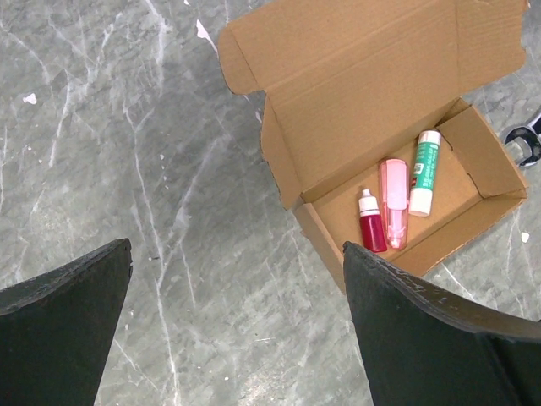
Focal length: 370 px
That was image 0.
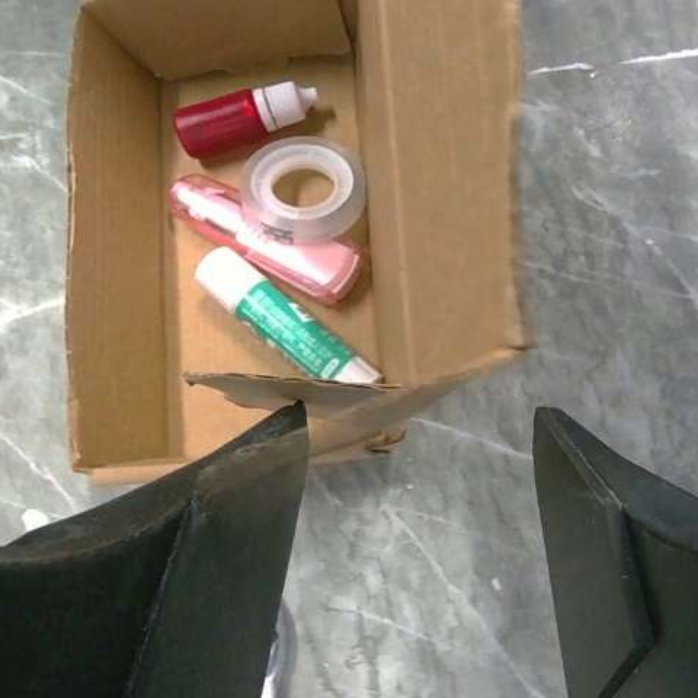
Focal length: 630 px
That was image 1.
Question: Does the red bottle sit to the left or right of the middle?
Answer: left

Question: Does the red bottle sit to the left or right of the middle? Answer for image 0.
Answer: right

